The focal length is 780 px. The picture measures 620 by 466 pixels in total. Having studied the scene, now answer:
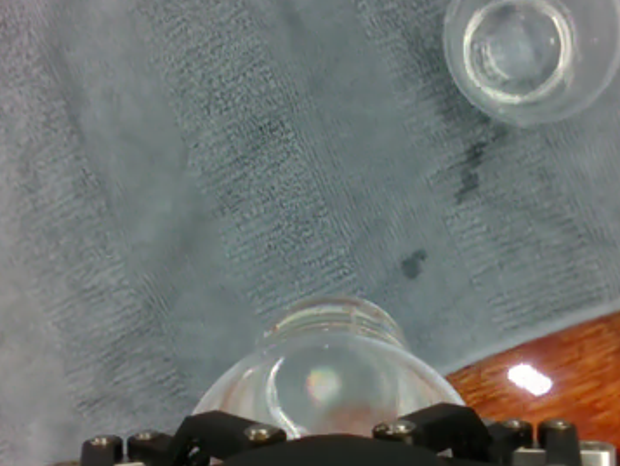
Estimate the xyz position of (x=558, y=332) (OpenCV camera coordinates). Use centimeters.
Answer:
(14.2, 5.7, 44.6)

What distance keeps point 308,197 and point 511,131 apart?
11.9cm

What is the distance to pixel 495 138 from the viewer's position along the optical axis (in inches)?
16.84

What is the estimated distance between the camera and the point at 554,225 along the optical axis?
16.93 inches

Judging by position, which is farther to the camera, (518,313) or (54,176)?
(54,176)

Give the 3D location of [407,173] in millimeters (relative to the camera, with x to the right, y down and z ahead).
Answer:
(55, -34, 439)

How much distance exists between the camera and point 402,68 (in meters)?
0.431

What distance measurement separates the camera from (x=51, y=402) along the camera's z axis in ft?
1.617

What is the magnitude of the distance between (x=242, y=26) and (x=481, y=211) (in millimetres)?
170

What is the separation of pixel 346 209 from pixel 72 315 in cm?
18.0

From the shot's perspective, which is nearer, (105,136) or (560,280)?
(560,280)

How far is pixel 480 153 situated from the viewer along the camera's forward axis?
0.431 m

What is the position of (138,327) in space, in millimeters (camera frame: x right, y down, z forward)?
(-103, 57, 477)

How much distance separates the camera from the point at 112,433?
489 mm

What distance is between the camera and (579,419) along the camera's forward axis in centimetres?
44.9

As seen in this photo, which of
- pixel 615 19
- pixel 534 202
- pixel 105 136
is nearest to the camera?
pixel 615 19

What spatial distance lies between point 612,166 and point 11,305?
1.189 ft

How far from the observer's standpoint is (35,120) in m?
0.467

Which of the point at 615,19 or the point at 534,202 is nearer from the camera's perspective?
the point at 615,19

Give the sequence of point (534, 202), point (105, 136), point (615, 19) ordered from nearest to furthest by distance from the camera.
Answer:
point (615, 19) → point (534, 202) → point (105, 136)

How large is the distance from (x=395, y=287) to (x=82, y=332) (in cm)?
19.2

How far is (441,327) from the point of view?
1.474 feet

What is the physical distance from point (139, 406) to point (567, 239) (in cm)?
27.1
